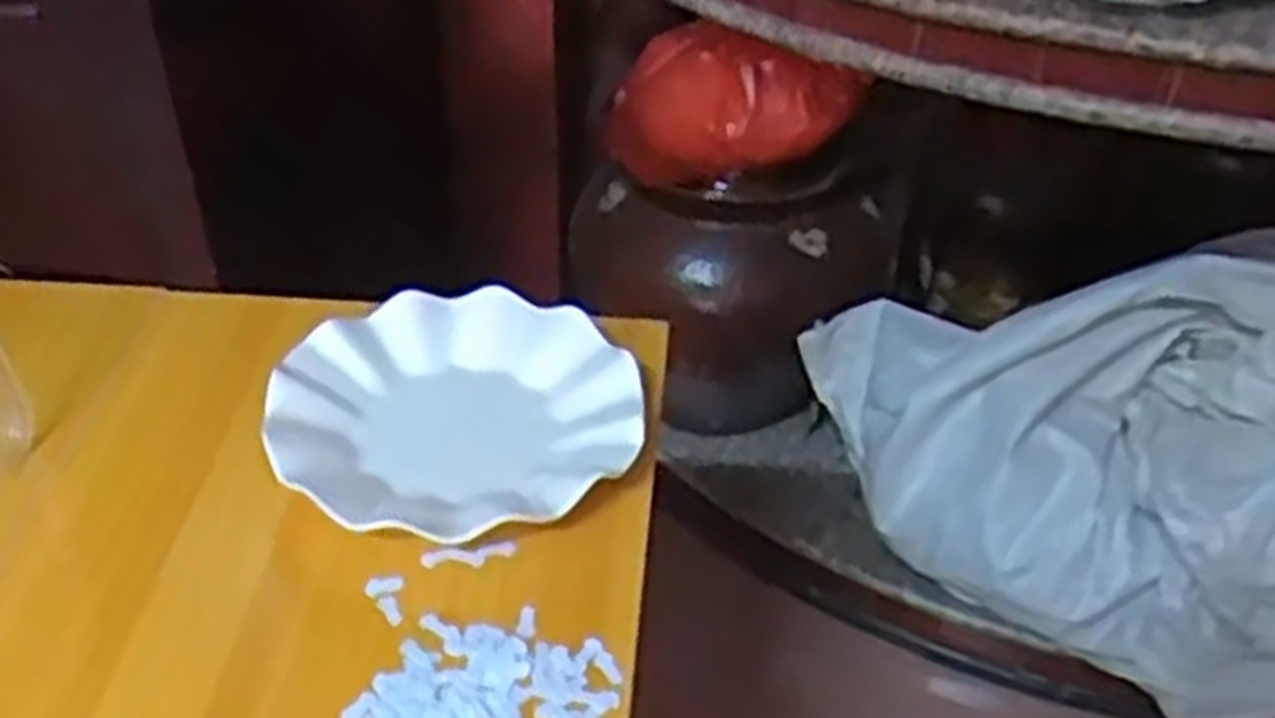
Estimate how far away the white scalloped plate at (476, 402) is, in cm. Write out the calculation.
Endpoints: (260, 429), (645, 407)
Actual span ≈ 19.4 cm
Span in pixels = √((645 - 260)² + (429 - 407)²) = 386 px
Focal length ≈ 1280 px
Depth = focal length × actual span / span in pixels = 1280 × 19.4 / 386 = 64.3 cm
